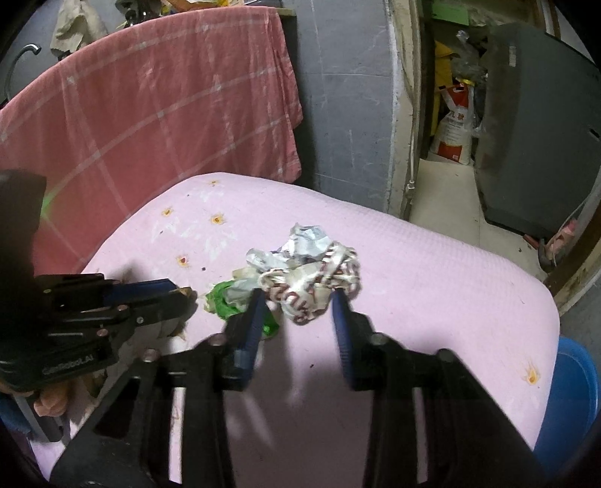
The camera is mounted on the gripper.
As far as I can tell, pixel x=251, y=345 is 80 mm from the camera.
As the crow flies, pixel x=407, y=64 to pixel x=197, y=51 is 382 mm.
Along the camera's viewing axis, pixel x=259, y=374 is 112 mm out.
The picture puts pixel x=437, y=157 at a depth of 1118 mm.
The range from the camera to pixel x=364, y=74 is 379 mm.
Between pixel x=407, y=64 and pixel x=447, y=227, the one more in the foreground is pixel x=407, y=64.
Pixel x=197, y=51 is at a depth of 226 mm.
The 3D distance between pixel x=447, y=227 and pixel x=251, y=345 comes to 941 mm.
